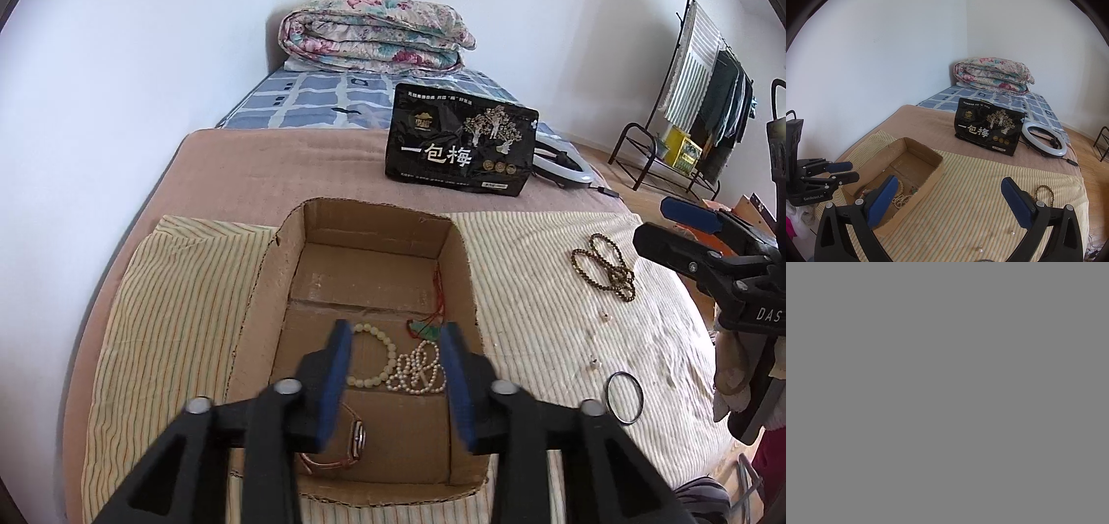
Can you tell me which is farther away, the open cardboard box located at x=935, y=177 or the black snack bag located at x=988, y=129? Format: JSON
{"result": "black snack bag"}
Please determine whether point x=955, y=34 is closer to the camera than point x=987, y=229. Format: JSON
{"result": false}
Depth reading at point x=1005, y=121 (millimetres)? Format: JSON
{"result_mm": 362}
Which has more distance from the camera: point x=912, y=224 or point x=946, y=60? Format: JSON
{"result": "point x=946, y=60"}
Is point x=1015, y=135 or point x=1051, y=115 the nearer one? Format: JSON
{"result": "point x=1015, y=135"}
Estimate the real-world distance between the black snack bag located at x=988, y=129 and the open cardboard box located at x=935, y=177. Report lengths in millimetres. Format: JSON
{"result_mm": 233}
Could you work out the distance between point x=1015, y=135 and point x=955, y=34 (millimetres)? Format: JSON
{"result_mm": 1194}
What is the distance between point x=1051, y=115 and point x=946, y=60, measured point to point (millimetres)? Format: JSON
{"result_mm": 996}
